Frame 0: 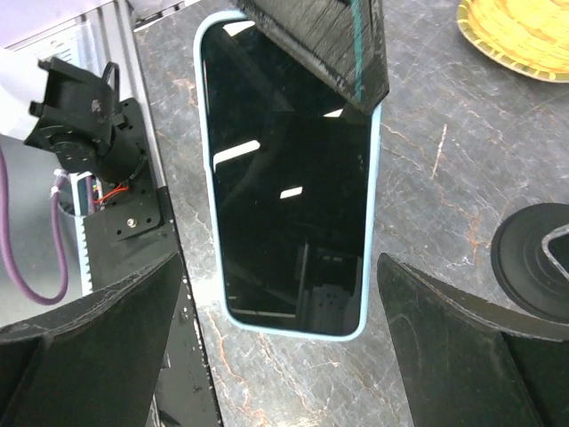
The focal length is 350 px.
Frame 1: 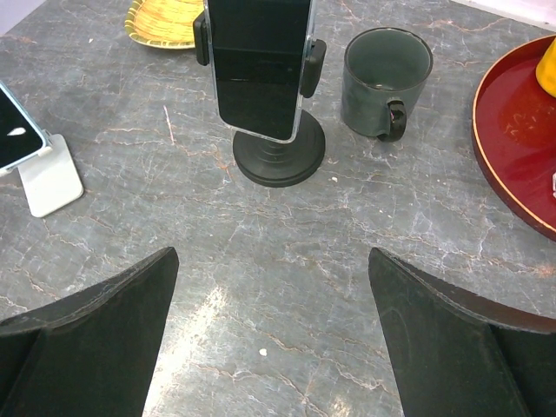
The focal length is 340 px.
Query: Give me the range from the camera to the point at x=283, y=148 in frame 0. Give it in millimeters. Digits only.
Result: 148
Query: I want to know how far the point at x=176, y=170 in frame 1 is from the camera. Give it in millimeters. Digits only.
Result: 421
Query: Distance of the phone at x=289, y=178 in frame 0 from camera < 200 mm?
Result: Yes.
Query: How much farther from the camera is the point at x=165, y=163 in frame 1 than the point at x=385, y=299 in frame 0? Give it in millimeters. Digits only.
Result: 287
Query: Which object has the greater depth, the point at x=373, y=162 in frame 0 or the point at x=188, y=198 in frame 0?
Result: point at x=188, y=198 in frame 0
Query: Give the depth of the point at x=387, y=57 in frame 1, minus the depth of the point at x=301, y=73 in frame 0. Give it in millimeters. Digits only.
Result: 252
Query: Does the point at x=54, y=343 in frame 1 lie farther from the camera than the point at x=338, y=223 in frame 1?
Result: No.
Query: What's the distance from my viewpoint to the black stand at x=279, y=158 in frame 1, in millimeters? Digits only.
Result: 391
